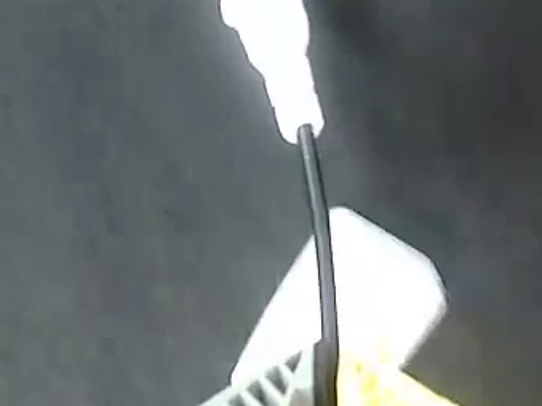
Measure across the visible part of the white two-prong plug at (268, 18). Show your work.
Physical size ≈ 1.6 cm
Edge pixels: (226, 24), (307, 13)
Size in the image = sqrt((307 - 226)^2 + (24 - 13)^2) = 82 px
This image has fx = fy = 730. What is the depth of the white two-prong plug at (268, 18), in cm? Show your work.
Depth = focal length * physical size / size in the image = 730 * 1.6 / 82 = 14.2 cm
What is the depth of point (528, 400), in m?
0.191
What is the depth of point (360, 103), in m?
0.173
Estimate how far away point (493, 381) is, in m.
0.190
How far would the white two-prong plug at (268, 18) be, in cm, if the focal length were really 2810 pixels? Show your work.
Depth = focal length * physical size / size in the image = 2810 * 1.6 / 82 = 54.8 cm
